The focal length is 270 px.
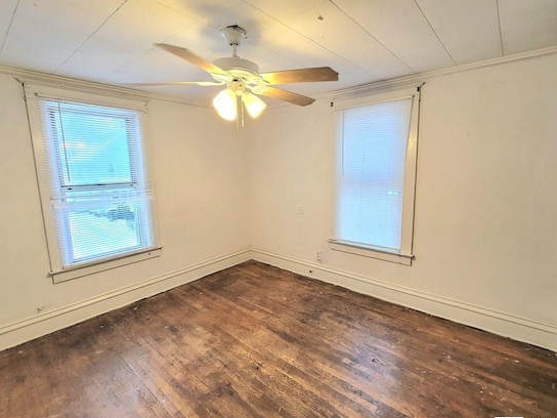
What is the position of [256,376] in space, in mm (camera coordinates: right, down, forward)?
(-153, 1239, 2071)

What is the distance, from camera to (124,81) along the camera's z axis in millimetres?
2781

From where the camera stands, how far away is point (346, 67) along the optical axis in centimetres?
234

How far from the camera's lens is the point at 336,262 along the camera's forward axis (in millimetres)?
3481

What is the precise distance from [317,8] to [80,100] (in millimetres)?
2506

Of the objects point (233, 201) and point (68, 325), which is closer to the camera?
point (68, 325)

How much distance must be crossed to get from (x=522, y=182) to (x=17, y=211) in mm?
4295

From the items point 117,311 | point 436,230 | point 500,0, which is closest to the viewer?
point 500,0

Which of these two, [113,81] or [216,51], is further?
[113,81]

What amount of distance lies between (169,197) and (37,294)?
4.98ft

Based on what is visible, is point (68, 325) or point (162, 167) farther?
point (162, 167)

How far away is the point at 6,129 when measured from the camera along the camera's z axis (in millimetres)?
2437

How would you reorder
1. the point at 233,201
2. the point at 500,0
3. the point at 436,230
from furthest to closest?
the point at 233,201 → the point at 436,230 → the point at 500,0

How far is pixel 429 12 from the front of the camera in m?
1.46

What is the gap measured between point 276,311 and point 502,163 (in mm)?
2521

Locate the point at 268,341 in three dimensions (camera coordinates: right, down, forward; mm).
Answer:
(-75, 1174, 2466)

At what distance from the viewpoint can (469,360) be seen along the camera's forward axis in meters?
2.08

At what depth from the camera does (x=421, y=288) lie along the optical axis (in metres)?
2.80

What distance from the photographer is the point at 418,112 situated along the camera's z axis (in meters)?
2.57

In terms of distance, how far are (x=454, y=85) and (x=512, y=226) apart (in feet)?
4.39

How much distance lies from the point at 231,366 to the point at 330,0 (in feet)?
8.29

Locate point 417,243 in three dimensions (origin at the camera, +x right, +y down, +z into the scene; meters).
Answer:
(1.45, 0.35, 2.76)

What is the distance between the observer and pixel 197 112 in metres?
3.65
